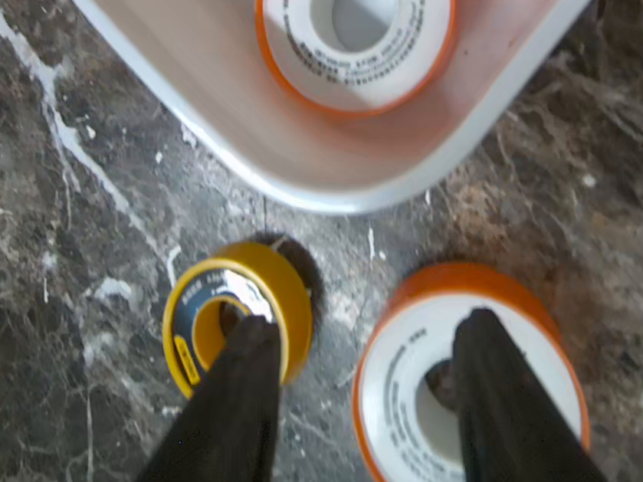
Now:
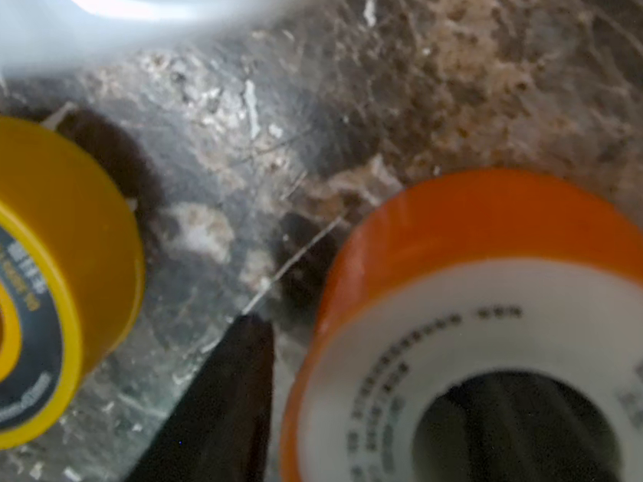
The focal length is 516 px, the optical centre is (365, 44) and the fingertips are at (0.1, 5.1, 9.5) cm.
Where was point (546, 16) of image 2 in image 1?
[510, 202]
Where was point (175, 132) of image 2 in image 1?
[335, 254]
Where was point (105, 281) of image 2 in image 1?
[297, 328]
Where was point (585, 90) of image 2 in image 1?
[532, 240]
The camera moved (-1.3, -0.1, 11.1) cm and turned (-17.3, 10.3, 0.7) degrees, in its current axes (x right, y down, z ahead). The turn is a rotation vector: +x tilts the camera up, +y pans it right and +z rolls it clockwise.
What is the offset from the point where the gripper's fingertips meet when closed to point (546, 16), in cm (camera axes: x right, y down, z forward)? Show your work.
Match in image 1: (510, 202)
Lens distortion: small
Corrected for the turn = (510, 202) rotated by (17.3, -10.3, -0.7) degrees = (410, 38)
Parallax in x = 410 - 546 = -136 px
Pixels from centre = 410 - 365 = 45 px
Depth = (focal length * move right - pixels from centre * move ahead) / parallax = (516 * (-1.3) - 45 * 11.1) / (-136) = (-670.8 - 499.5) / (-136) = -1170.3 / (-136) = 8.6 cm
Right of the camera = (x - centre x) * depth / focal length = (546 - 365) * 8.6 / 516 = 3.0 cm
Down from the camera = (y - centre y) * depth / focal length = (16 - 44) * 8.6 / 516 = -0.5 cm
From the fingertips = (right, down, depth) - fingertips = (3.0, -0.5, 8.6) - (0.1, 5.1, 9.5) = (2.9, -5.6, -0.9) cm
Would closing now pinch that exact spot? no
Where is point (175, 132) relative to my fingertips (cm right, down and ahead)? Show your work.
Match in image 1: (335, 254)
Lens distortion: small
Corrected for the turn = (335, 254) rotated by (17.3, -10.3, -0.7) degrees = (246, 91)
Parallax in x = 246 - 175 = 71 px
Pixels from centre = 246 - 365 = -119 px
Depth = (focal length * move right - pixels from centre * move ahead) / parallax = (516 * (-1.3) - (-119) * 11.1) / 71 = (-670.8 - (-1320.9)) / 71 = 650.1 / 71 = 9.2 cm
Right of the camera = (x - centre x) * depth / focal length = (175 - 365) * 9.2 / 516 = -3.4 cm
Down from the camera = (y - centre y) * depth / focal length = (132 - 44) * 9.2 / 516 = 1.6 cm
From the fingertips = (right, down, depth) - fingertips = (-3.4, 1.6, 9.2) - (0.1, 5.1, 9.5) = (-3.5, -3.5, -0.3) cm
Would closing now pinch that exact spot? no
